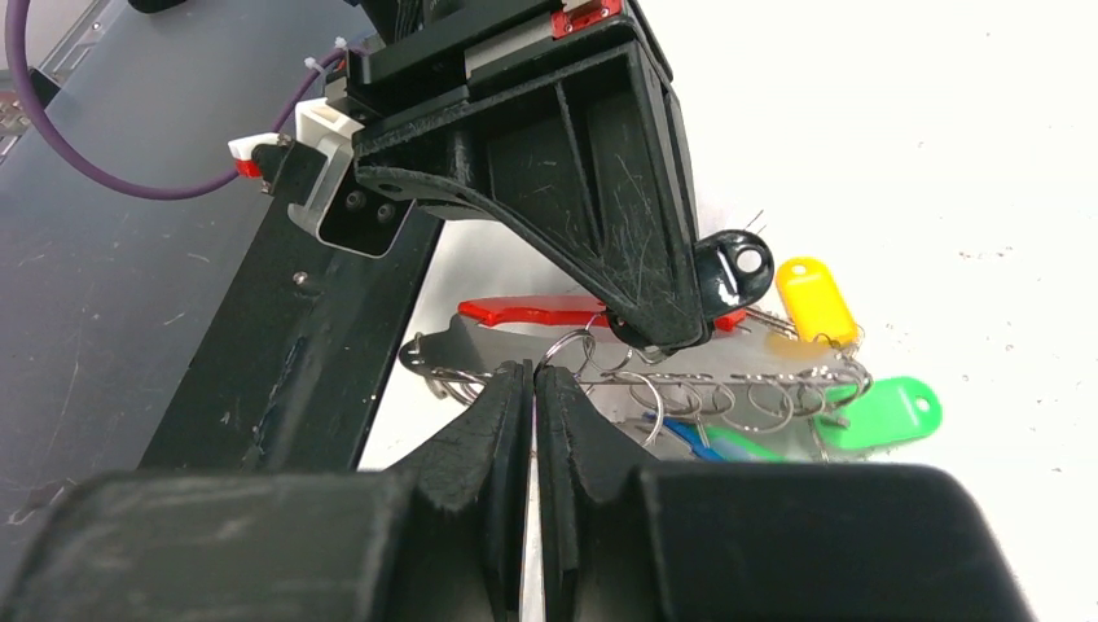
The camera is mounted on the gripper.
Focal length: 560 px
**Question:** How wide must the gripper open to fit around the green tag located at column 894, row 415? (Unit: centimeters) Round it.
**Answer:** 2

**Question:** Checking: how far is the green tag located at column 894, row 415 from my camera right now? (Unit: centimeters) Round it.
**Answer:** 20

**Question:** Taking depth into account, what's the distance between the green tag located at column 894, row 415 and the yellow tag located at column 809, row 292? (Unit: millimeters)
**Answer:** 54

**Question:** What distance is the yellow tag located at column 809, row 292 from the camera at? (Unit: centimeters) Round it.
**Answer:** 22

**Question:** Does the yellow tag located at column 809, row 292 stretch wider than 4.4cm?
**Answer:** No.

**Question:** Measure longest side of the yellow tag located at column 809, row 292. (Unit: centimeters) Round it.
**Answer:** 4

